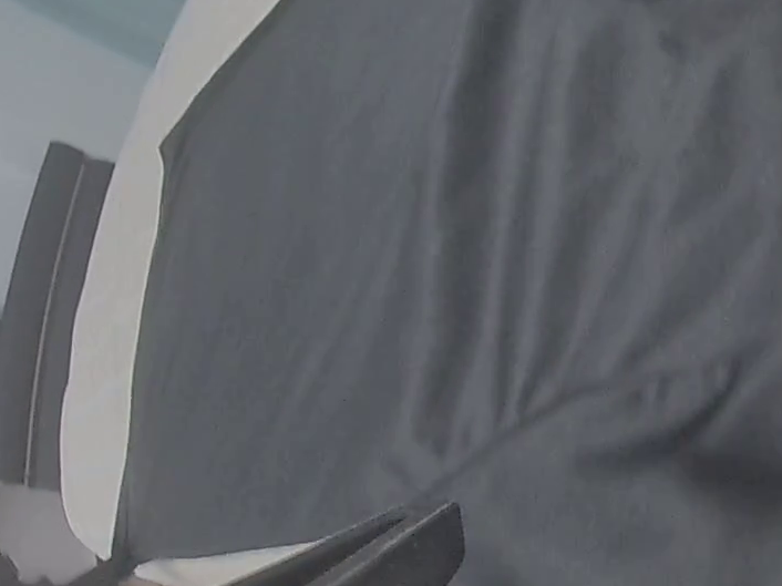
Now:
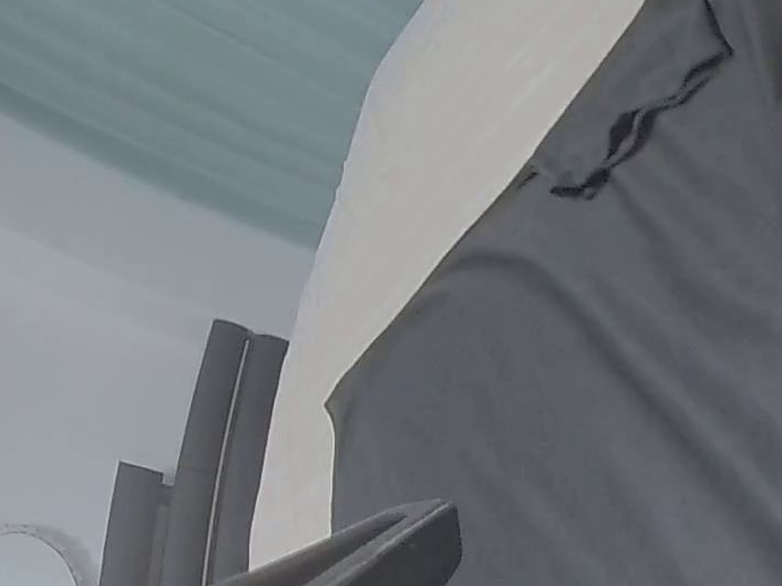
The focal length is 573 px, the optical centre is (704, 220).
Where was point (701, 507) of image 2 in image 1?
[482, 84]
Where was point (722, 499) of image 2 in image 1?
[500, 72]
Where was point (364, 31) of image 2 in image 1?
out of view
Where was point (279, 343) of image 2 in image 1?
[110, 164]
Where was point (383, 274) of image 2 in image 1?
[234, 22]
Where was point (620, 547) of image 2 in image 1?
[409, 141]
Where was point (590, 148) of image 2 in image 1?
out of view
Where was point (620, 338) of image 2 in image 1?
out of view
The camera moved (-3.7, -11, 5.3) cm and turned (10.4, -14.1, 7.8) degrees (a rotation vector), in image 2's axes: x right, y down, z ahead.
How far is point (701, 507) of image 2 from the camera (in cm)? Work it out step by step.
Match in image 1: (482, 84)
Lens distortion: too large to triangulate
Depth ≈ 19.9 cm
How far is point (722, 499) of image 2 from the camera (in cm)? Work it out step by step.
Match in image 1: (500, 72)
Lens distortion: too large to triangulate
Depth ≈ 19.5 cm
